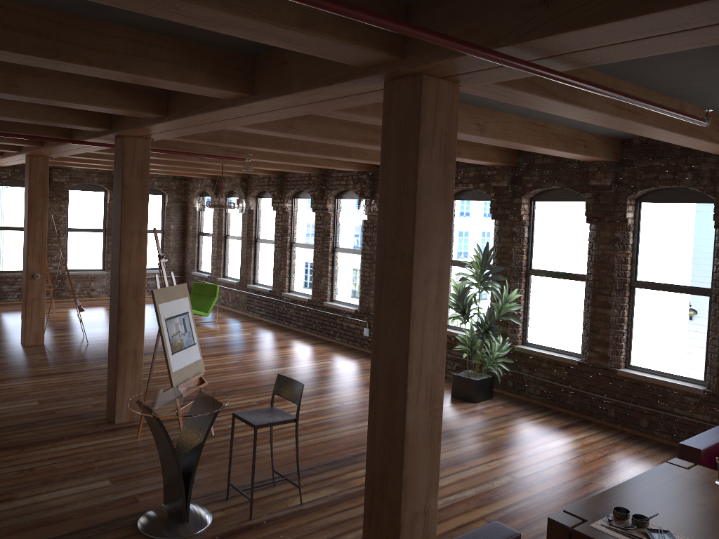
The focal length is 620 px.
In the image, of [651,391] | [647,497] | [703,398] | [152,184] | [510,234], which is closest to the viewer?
[647,497]

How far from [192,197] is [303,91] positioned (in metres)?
13.2

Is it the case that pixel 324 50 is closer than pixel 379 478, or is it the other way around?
pixel 324 50

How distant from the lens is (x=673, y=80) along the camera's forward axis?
14.2 feet

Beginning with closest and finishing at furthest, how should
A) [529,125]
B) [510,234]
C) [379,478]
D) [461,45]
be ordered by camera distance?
[461,45] → [379,478] → [529,125] → [510,234]

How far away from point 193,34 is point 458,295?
5324 mm

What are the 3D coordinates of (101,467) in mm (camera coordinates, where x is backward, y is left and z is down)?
(-5549, 2302, 2026)

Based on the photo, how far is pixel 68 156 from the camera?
33.8ft

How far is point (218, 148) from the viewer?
8806 millimetres

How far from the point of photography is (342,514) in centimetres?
488

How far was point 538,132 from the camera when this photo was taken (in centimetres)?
624

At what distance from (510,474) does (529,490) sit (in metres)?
0.33

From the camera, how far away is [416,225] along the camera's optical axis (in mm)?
3177

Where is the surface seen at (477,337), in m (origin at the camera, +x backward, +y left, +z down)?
(-8.06, -1.52, 1.25)

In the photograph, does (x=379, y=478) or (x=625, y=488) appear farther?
(x=625, y=488)

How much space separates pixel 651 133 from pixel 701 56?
1386 mm

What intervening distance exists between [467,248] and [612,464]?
3925 millimetres

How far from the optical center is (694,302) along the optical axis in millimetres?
6830

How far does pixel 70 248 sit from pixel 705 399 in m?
13.7

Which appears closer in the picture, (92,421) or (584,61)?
(584,61)

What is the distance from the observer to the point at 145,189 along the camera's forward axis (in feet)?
22.0

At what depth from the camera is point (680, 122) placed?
196 inches

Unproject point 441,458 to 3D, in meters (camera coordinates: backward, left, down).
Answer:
(-6.13, -0.81, 2.15)
